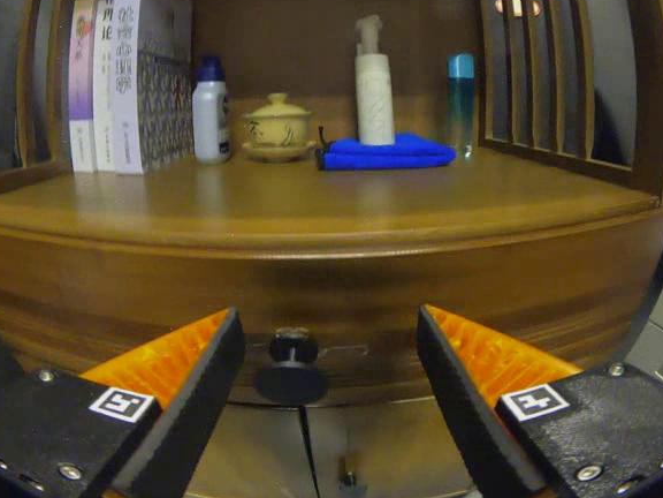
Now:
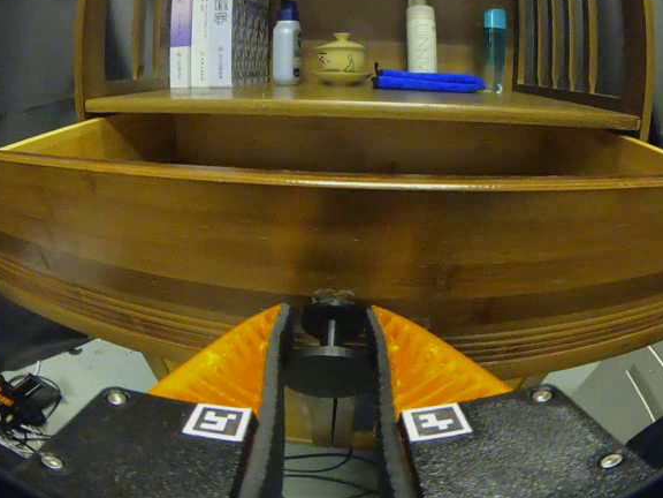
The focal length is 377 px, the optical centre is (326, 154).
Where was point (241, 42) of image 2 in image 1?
[152, 112]
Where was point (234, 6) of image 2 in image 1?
[140, 67]
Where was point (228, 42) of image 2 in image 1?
[134, 115]
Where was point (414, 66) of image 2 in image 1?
[367, 131]
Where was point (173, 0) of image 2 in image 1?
[70, 59]
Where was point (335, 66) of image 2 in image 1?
[270, 139]
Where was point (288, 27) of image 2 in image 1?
[210, 90]
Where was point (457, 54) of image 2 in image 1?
[415, 109]
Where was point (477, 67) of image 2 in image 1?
[439, 123]
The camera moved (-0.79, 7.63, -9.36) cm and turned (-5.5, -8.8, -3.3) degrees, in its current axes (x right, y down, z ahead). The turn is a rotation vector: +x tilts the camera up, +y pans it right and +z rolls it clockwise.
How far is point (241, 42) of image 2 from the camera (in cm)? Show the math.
In image 1: (152, 112)
Lens distortion: too large to triangulate
Estimated depth: about 48.7 cm
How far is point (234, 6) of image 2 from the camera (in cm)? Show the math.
In image 1: (140, 67)
Lens distortion: too large to triangulate
Estimated depth: about 44.5 cm
